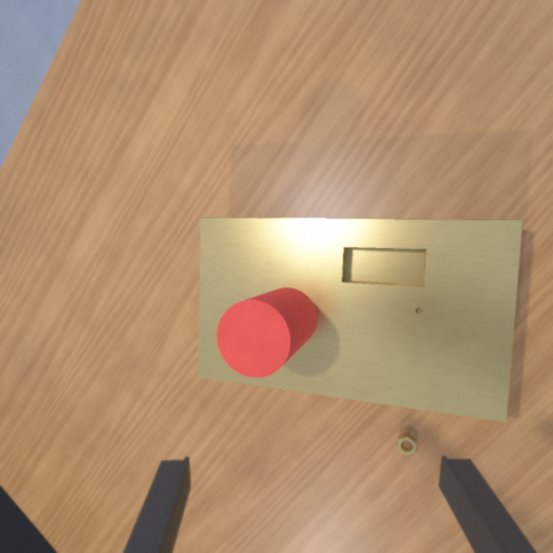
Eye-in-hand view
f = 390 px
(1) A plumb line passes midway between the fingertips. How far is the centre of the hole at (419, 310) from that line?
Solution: 4 centimetres
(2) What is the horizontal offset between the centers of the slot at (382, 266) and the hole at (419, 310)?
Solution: 4 centimetres
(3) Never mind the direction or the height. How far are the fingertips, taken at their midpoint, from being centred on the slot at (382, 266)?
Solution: 5 centimetres
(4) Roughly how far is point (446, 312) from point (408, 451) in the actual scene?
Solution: 12 centimetres
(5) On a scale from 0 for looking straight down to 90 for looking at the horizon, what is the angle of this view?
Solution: 18°
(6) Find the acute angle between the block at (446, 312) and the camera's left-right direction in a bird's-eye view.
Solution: 2°
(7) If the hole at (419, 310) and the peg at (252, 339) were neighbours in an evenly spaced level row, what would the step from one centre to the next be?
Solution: 9 centimetres
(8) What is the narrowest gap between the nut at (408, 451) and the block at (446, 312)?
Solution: 4 centimetres
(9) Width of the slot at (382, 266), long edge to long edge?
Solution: 2 centimetres
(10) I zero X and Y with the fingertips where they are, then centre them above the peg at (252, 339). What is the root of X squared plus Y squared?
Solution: 5 centimetres
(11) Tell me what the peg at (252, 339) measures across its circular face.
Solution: 4 centimetres
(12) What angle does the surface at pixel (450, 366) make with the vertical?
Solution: 90°
